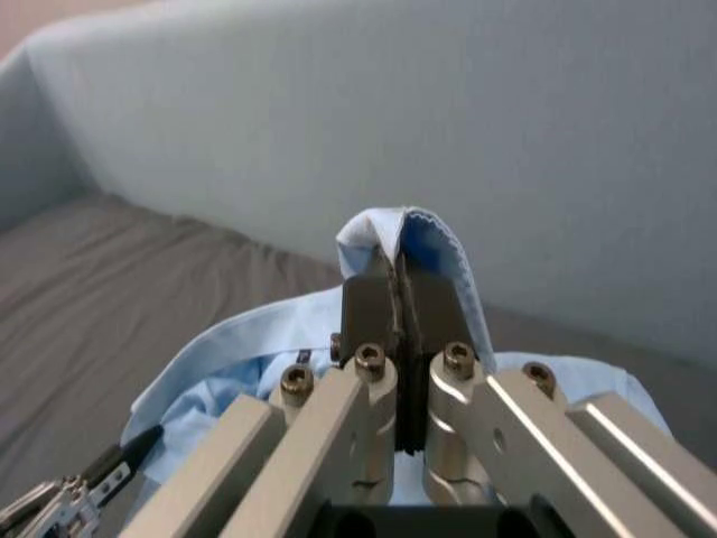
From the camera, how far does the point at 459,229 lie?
56.2cm

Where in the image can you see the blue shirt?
(431,241)

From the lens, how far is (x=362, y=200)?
0.64 metres
